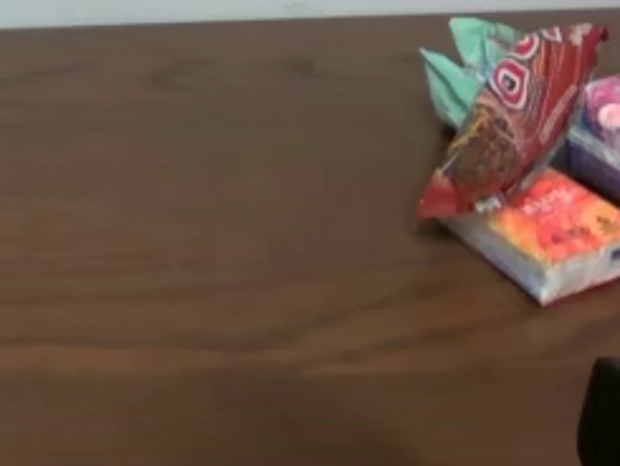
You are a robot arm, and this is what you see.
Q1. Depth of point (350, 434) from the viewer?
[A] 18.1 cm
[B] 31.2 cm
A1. [B]

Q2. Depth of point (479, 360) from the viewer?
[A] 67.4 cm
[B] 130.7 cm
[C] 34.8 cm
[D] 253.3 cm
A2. [C]

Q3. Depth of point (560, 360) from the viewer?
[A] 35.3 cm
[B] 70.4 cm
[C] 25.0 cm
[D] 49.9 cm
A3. [A]

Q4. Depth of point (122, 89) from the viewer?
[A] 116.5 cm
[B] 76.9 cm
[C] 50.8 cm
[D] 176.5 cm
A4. [C]

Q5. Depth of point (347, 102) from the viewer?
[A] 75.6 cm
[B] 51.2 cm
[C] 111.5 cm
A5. [B]

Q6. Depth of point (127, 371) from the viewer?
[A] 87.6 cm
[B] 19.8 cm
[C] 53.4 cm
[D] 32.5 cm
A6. [D]

